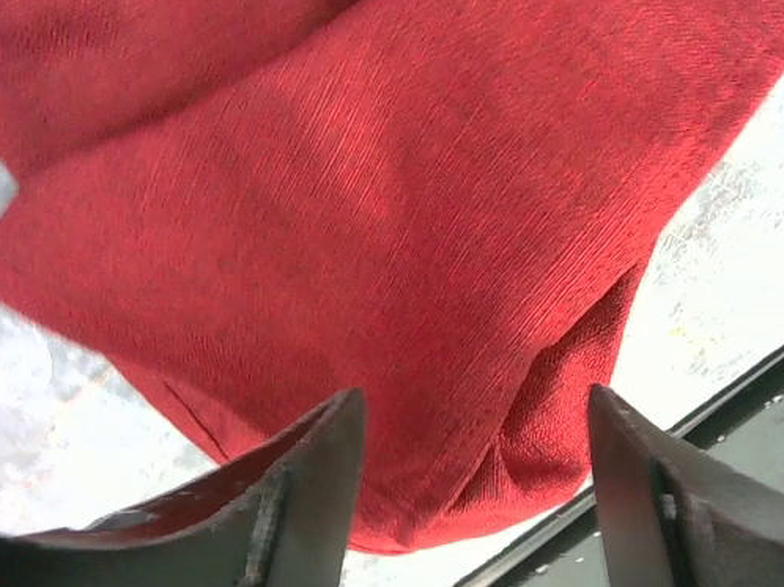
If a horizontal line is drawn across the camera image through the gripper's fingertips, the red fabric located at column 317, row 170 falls above it.
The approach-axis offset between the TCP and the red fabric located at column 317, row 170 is 0.042 meters.
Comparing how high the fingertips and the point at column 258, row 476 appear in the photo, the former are higher.
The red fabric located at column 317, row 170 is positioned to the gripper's left.
